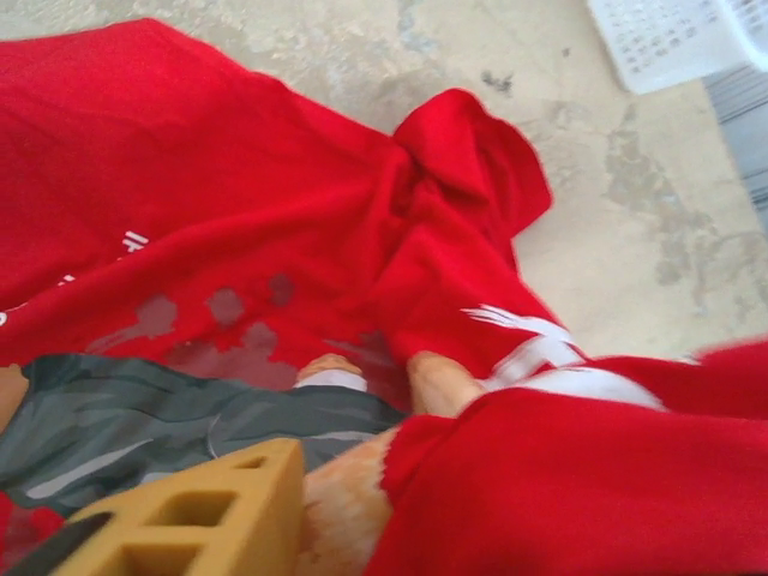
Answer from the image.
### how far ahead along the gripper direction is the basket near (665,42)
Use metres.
0.358 metres from the fingertips.

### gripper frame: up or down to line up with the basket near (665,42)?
You'd move up.

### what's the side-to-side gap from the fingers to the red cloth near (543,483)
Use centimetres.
Should be 2.4 centimetres right.

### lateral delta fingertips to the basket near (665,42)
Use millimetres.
Should be 230 millimetres right.

